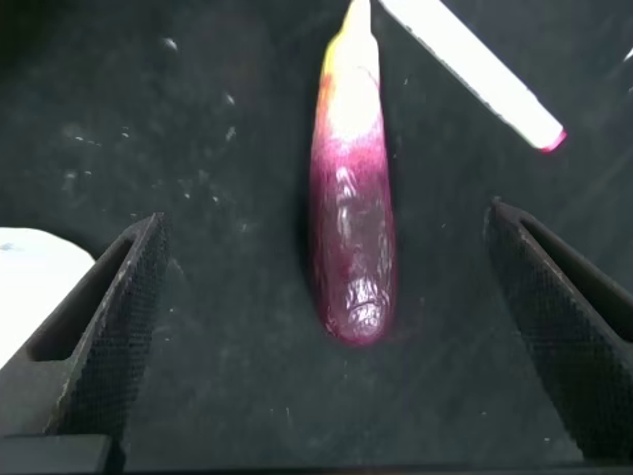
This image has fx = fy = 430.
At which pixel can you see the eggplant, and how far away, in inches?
column 355, row 226, 8 in
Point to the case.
The camera can't see the case from here.
